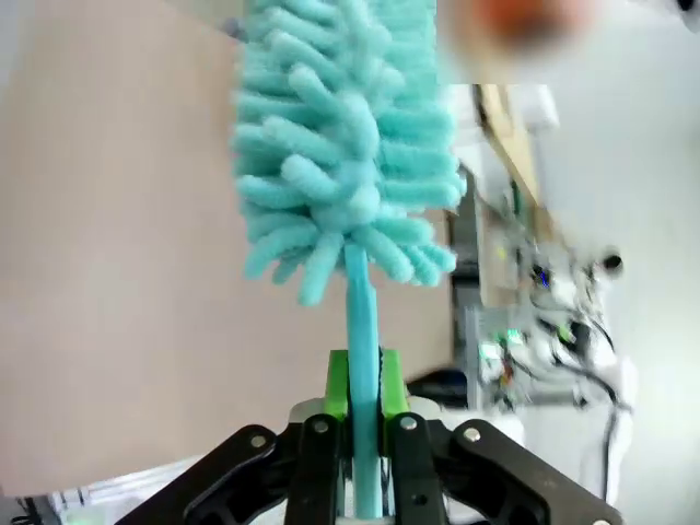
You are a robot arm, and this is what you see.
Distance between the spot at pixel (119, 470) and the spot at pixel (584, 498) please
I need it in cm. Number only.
44.9
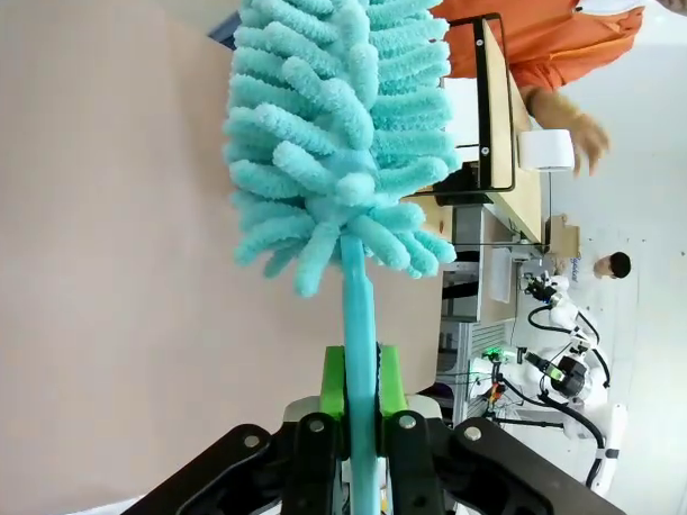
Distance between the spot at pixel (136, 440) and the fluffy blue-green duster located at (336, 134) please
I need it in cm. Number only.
45.1
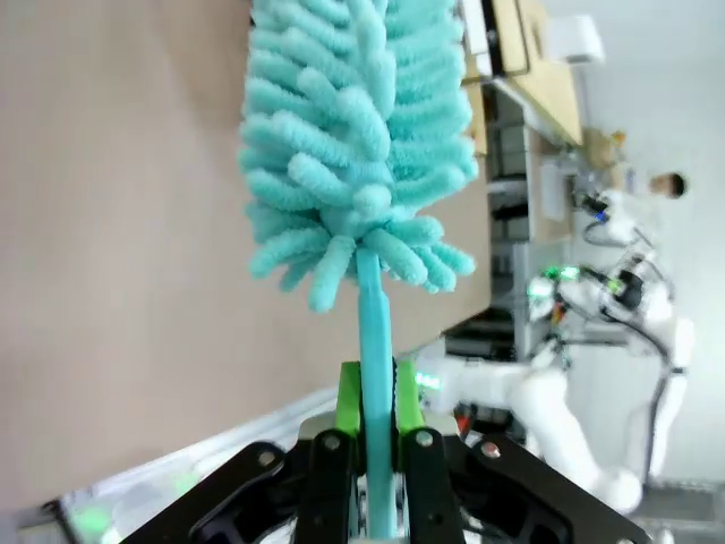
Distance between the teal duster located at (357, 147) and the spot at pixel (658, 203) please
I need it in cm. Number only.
363.2
